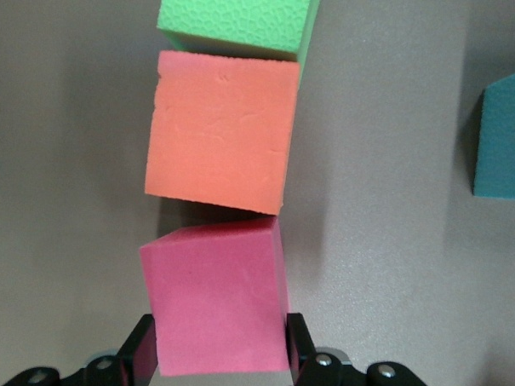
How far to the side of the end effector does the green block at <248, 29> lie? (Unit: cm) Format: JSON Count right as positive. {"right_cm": 1.2}
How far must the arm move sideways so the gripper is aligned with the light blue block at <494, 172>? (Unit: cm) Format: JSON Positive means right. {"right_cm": 13.4}
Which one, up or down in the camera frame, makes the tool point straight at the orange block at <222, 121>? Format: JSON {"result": "up"}
